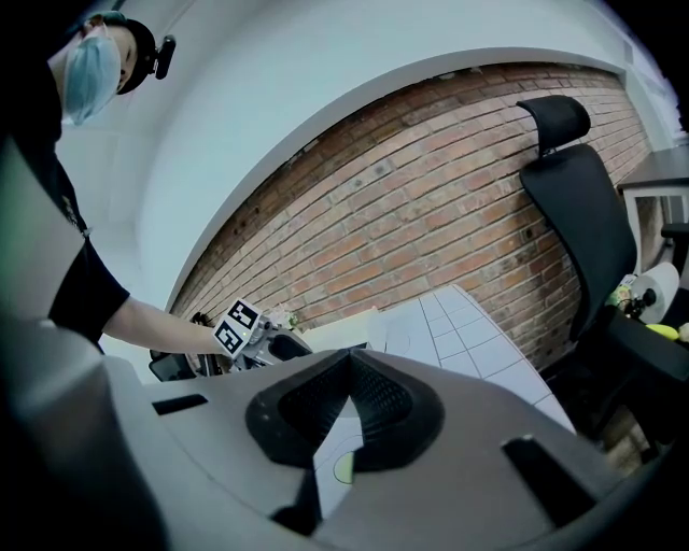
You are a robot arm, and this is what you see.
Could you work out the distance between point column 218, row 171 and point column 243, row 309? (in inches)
Approximately 27.1 inches.
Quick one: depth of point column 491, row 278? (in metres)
Maybe 0.449 metres.
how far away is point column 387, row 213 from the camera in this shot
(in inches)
Depth: 20.5 inches.
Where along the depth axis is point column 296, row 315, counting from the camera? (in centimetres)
Around 73.4 centimetres.
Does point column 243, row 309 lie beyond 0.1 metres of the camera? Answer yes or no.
yes
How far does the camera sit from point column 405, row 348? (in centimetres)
Approximately 33.1 centimetres.
